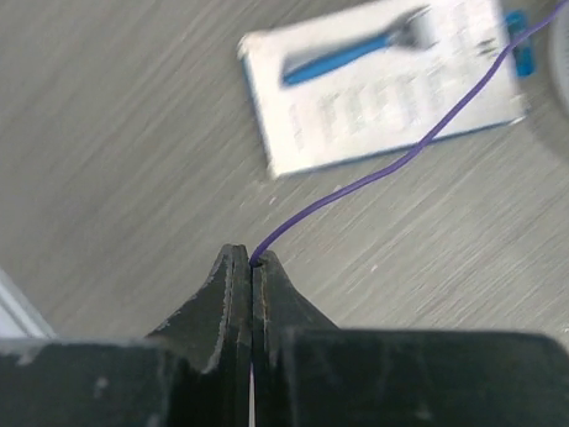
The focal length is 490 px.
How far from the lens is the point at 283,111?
14.78 inches

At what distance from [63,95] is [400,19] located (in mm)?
302

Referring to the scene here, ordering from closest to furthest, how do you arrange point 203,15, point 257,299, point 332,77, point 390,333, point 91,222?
point 390,333
point 257,299
point 332,77
point 203,15
point 91,222

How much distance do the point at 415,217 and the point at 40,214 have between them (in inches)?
13.43

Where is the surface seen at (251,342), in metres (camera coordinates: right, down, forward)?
(-0.006, 0.022, 0.084)

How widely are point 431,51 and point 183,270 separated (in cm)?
27.3

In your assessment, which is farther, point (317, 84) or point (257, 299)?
point (317, 84)

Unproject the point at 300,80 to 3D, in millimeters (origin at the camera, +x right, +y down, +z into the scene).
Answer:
(12, -102, 371)

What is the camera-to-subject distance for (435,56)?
1.175 feet

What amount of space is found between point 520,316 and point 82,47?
0.442 metres

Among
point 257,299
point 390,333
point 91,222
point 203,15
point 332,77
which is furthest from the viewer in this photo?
point 91,222

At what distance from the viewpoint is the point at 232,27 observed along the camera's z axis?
408 millimetres

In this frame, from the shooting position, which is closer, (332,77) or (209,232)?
(332,77)

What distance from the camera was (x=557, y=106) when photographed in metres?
0.381

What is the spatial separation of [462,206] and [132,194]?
11.14 inches

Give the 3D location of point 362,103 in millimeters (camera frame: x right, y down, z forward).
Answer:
(58, -84, 367)

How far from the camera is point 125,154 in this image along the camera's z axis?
43.1 centimetres

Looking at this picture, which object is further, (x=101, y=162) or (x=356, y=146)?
(x=101, y=162)

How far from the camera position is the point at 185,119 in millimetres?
420

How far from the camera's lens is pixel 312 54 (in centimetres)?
36.9

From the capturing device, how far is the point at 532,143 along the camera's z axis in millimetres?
386

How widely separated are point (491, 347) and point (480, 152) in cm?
38.7

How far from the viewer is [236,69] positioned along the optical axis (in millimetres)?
411
